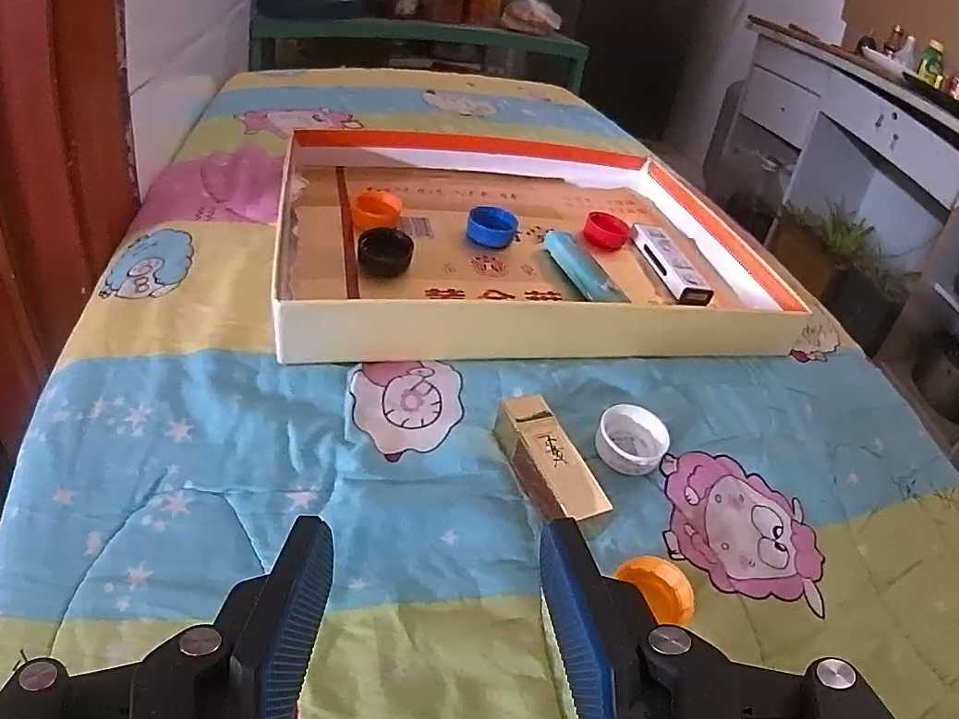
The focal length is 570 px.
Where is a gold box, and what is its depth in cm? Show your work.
Location: (551, 458)
Endpoints: (518, 481), (573, 445)
Apparent size = sqrt((573 - 518)^2 + (481 - 445)^2) = 66 px
Physical size ≈ 2.5 cm
Depth = focal length * physical size / apparent size = 570 * 2.5 / 66 = 21.6 cm
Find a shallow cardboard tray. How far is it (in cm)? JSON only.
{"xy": [544, 342], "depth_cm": 26.2}
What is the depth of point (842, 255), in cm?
120.9
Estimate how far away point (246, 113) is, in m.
0.52
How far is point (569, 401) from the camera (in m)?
0.25
